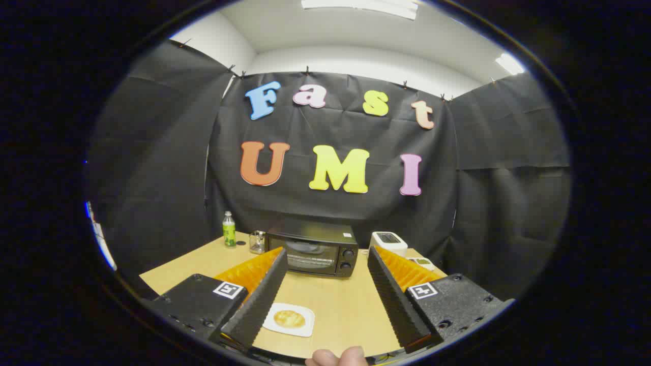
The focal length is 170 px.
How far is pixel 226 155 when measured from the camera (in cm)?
91.2

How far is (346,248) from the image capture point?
1.749 ft

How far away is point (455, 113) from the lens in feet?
2.986

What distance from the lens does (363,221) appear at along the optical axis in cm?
94.6

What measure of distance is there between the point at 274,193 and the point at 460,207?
4.082 ft

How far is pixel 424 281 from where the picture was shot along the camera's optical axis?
0.252 ft

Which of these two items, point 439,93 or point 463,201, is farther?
point 439,93

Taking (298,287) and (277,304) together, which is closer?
(277,304)

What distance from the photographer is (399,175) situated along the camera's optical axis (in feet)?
3.177

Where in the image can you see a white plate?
(305, 328)

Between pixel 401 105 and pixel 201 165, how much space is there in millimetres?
1477

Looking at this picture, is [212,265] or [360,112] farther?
[360,112]

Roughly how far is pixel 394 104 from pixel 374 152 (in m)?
0.491

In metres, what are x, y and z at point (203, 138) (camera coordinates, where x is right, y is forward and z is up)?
(-0.830, 0.803, 0.385)

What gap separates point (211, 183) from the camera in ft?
3.021

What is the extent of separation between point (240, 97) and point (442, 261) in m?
2.134

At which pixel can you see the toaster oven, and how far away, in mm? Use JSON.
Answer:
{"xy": [316, 250], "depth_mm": 537}

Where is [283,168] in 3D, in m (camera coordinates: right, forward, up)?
(-0.281, 0.959, 0.149)

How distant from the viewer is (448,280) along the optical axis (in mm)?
63
